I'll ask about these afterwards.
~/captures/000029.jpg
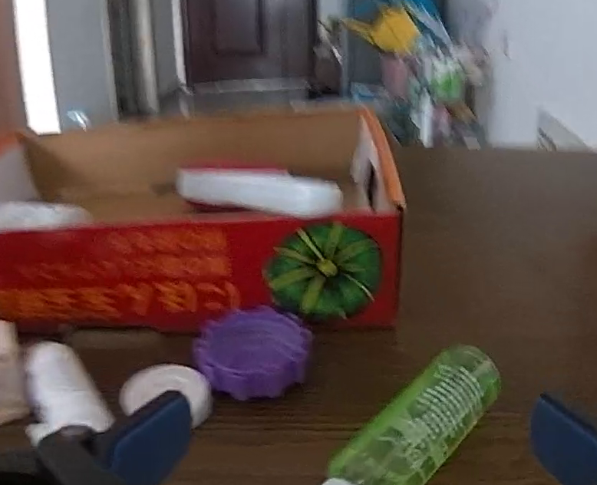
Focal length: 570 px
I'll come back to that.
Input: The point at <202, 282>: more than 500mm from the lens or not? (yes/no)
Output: No.
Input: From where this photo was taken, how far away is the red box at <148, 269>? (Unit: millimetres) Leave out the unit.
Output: 294
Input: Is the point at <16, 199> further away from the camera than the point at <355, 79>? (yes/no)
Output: No.
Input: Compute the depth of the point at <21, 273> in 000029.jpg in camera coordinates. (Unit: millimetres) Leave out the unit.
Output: 298
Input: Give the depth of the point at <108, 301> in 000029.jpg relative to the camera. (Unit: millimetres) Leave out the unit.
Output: 305
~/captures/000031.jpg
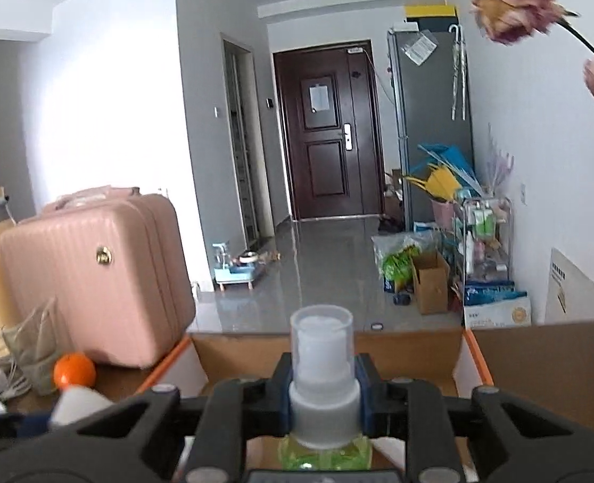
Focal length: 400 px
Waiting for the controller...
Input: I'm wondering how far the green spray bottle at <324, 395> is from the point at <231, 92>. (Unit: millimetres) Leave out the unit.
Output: 3865
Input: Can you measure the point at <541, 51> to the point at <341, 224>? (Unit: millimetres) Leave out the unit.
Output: 3523
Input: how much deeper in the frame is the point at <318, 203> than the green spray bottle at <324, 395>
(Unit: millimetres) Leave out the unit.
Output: 4873
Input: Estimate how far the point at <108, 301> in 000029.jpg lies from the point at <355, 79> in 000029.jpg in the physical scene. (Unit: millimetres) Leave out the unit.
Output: 2971
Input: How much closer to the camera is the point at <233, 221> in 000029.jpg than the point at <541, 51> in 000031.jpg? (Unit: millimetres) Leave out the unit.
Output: 872
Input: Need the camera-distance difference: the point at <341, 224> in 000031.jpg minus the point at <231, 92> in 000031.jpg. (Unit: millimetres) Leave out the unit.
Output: 1005
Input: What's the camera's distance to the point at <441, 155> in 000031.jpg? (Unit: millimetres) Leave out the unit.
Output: 2414
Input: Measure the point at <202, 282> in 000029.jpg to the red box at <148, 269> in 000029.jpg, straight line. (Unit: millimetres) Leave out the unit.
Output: 29
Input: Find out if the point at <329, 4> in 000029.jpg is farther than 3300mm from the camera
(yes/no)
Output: Yes.
